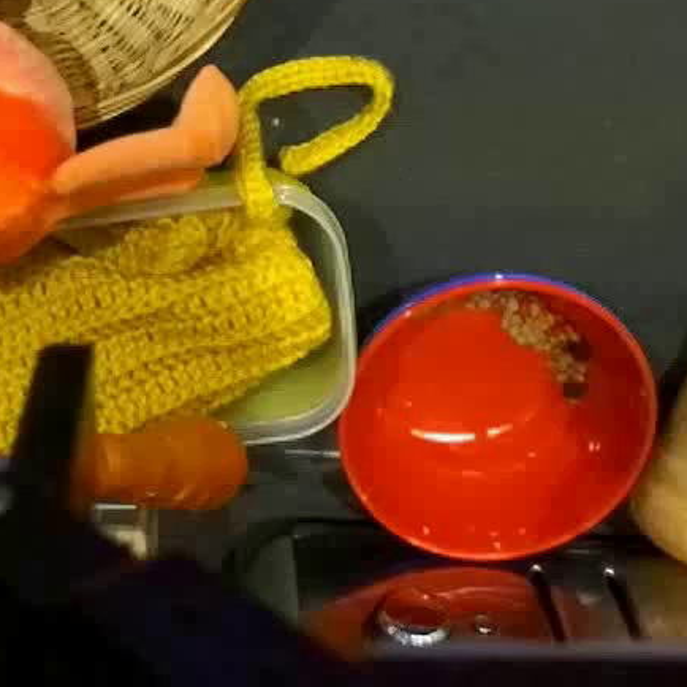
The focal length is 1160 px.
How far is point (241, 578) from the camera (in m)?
0.58
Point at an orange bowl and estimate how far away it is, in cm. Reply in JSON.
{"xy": [488, 464], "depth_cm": 56.3}
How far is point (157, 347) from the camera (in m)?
0.48
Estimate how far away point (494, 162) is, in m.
0.53
